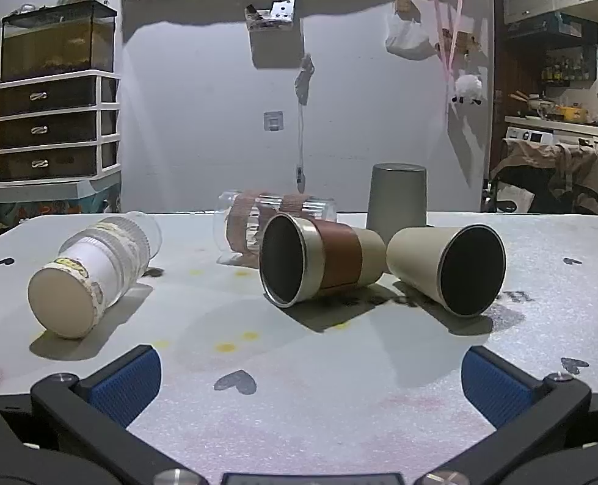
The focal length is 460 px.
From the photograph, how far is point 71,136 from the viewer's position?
101.4 centimetres

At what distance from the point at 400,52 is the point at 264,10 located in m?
0.39

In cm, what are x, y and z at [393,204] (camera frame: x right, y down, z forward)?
(9.7, -3.9, 46.1)

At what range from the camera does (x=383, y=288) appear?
429 mm

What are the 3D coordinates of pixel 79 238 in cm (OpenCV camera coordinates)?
(-18.7, -0.3, 35.7)

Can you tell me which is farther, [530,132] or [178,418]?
[530,132]

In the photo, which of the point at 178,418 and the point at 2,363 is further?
the point at 2,363

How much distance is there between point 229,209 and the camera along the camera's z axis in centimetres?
49.0

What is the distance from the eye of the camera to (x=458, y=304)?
14.52 inches

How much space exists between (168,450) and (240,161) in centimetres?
109.5

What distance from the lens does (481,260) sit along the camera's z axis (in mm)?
372

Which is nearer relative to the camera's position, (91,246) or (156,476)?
(156,476)

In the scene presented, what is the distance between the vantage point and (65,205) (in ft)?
3.21

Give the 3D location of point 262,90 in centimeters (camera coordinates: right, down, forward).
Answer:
(-10.1, -41.5, 120.0)

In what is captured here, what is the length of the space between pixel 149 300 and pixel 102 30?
952 mm

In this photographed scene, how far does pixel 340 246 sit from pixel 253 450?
20.0cm

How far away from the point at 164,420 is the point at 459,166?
120.7 centimetres

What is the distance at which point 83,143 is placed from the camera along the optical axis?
1.02 metres

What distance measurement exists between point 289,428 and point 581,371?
21.1cm

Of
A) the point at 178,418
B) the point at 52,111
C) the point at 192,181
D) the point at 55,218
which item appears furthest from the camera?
the point at 192,181

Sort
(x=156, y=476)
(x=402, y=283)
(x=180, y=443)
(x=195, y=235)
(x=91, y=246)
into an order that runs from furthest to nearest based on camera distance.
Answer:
(x=195, y=235) > (x=402, y=283) > (x=91, y=246) > (x=180, y=443) > (x=156, y=476)

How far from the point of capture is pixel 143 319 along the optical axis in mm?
361

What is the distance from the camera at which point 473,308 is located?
367 mm
